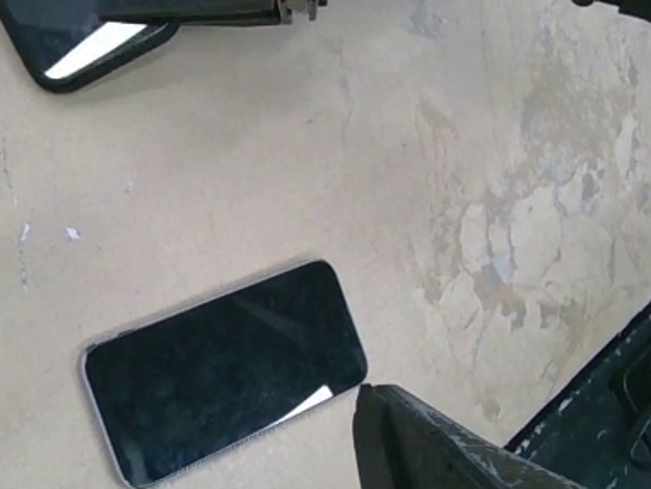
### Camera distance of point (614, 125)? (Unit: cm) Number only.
57.9

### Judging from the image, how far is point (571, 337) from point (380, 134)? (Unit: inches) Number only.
7.5

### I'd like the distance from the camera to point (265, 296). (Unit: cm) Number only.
37.2

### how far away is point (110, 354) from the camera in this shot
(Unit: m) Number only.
0.318

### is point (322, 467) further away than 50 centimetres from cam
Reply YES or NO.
NO.

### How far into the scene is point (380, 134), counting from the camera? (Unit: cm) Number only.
44.3

